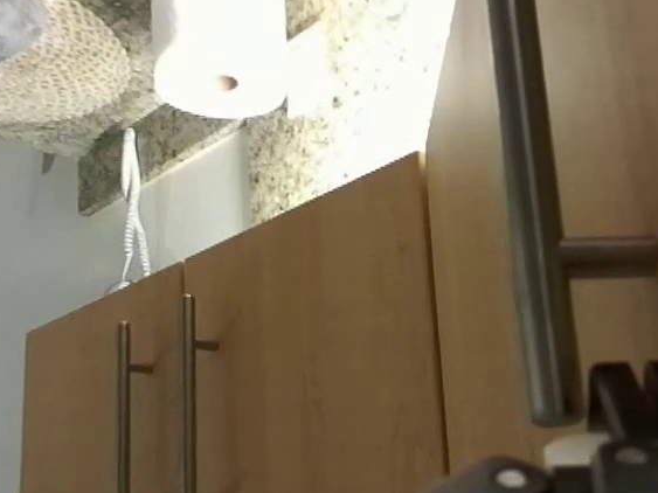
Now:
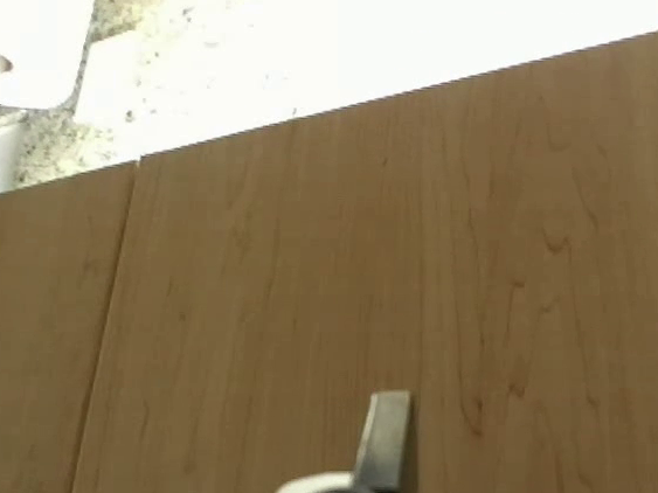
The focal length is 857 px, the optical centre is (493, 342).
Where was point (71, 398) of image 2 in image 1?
[422, 361]
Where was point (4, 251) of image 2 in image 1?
[324, 251]
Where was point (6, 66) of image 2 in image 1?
[231, 83]
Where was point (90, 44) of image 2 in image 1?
[289, 44]
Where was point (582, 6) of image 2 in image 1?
out of view
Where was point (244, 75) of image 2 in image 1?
[432, 39]
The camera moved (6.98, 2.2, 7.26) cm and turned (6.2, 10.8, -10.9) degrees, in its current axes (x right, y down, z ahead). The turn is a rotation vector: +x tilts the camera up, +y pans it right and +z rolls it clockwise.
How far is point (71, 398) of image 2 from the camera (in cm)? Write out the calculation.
Same point in image 1: (422, 361)
Lens distortion: small
Without the rotation = (422, 361) rotated by (-6.2, -10.8, 10.9) degrees = (243, 426)
Parallax in x = 243 − 71 = 172 px
Pixels from centre = 243 − 493 = -250 px
Depth = (focal length × move right − pixels from centre × move ahead) / parallax = (857 × 6.98 − (-250) × 7.26) / 172 = (5981.86 − (-1815)) / 172 = 7796.86 / 172 = 45.3 cm
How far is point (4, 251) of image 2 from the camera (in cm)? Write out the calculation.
Same point in image 1: (324, 251)
Lens distortion: small
Without the rotation = (324, 251) rotated by (-6.2, -10.8, 10.9) degrees = (163, 294)
Parallax in x = 163 − 4 = 159 px
Pixels from centre = 163 − 493 = -330 px
Depth = (focal length × move right − pixels from centre × move ahead) / parallax = (857 × 6.98 − (-330) × 7.26) / 159 = (5981.86 − (-2395.8)) / 159 = 8377.66 / 159 = 52.7 cm
